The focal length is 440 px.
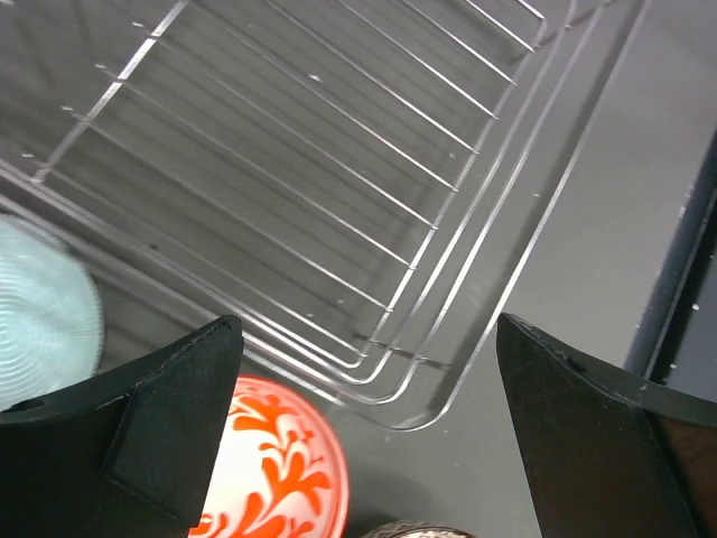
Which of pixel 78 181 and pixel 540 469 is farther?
pixel 78 181

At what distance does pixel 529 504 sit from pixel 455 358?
115 mm

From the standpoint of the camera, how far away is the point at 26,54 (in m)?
0.246

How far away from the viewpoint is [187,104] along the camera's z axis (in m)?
0.266

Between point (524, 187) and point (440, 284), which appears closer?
point (440, 284)

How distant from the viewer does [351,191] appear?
0.941 ft

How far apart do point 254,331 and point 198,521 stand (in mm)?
154

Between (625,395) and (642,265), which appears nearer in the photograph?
(625,395)

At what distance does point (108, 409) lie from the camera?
75 mm

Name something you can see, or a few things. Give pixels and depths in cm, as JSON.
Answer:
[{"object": "red-orange leaf-pattern bowl", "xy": [275, 472], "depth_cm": 24.4}, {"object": "mint bowl", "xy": [39, 315], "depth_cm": 22.7}]

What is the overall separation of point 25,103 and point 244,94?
0.397 feet

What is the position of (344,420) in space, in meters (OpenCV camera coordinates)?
(-0.012, 0.094, 0.272)

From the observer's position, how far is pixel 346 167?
28.7 centimetres

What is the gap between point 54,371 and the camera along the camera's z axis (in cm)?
22.3

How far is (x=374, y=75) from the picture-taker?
0.299 m

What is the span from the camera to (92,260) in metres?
0.245

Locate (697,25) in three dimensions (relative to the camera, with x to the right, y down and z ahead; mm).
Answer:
(291, -213, 379)

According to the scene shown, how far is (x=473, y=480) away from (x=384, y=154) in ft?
0.741
